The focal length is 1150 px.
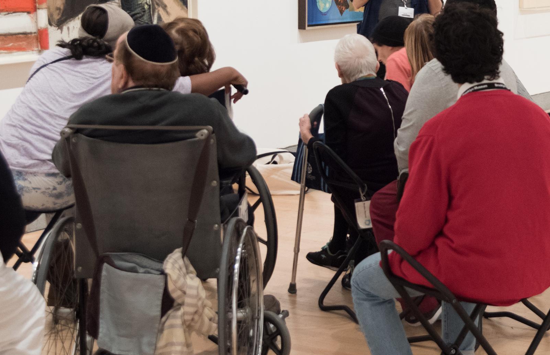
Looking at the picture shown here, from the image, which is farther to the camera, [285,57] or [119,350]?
[285,57]

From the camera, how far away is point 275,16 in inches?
313

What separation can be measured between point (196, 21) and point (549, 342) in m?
1.89

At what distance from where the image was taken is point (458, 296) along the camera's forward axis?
325cm

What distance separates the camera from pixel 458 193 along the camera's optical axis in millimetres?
3156

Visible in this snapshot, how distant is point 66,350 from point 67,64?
1024mm

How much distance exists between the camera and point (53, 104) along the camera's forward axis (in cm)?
418

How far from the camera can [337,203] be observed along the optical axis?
4833 millimetres

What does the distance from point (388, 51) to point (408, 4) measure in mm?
2236

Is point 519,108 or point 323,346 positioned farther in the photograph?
point 323,346

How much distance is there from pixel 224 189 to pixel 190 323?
584 mm

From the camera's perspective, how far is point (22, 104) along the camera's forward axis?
4201 millimetres

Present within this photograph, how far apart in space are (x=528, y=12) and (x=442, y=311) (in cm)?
726

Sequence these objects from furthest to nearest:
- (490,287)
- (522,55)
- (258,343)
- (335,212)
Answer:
(522,55) > (335,212) > (258,343) > (490,287)

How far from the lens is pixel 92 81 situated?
4245mm

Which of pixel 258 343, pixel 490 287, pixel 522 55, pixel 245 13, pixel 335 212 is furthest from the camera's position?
pixel 522 55

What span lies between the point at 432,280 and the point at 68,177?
1.24 metres

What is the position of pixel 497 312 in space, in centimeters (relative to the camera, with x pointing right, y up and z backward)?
(89, -55, -458)

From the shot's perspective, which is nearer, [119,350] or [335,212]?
[119,350]

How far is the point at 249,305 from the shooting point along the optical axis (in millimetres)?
3900

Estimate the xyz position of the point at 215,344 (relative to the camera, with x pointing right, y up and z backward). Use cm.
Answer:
(-23, -66, -464)

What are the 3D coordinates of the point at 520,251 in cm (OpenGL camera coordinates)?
(69, -21, -317)

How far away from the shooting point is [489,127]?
313cm
